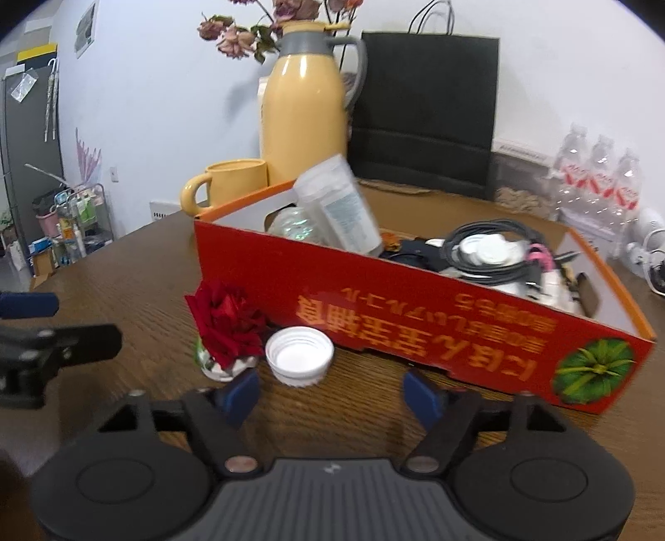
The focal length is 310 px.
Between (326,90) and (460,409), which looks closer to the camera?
(460,409)

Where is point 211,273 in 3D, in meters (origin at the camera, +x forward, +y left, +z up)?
(0.218, 0.091, 0.020)

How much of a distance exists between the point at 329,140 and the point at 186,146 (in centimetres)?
72.8

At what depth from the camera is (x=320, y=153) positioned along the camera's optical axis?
431 mm

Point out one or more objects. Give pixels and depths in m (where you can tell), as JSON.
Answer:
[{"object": "red rose", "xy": [227, 321], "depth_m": 0.174}, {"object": "clear plastic jar", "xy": [341, 208]}, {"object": "coiled black cable", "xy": [486, 246]}, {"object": "white cap", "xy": [299, 354], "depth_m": 0.187}, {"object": "red cardboard box", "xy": [416, 312], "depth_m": 0.168}]

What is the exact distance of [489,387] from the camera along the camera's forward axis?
0.18m

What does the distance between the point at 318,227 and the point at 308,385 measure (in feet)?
0.42

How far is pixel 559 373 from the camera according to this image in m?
0.15

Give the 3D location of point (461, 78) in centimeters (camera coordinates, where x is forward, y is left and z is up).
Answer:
(37.1, -20.7, 35.8)

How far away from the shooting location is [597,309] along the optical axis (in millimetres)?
192

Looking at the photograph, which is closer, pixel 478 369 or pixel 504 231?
pixel 478 369

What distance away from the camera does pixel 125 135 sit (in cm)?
101.8

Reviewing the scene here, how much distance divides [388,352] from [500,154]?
383mm

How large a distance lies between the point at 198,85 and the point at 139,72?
451mm

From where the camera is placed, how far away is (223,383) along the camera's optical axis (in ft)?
0.59

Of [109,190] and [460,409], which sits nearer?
[460,409]

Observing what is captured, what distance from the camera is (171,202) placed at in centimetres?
105.1

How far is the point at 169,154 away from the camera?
3.066 feet
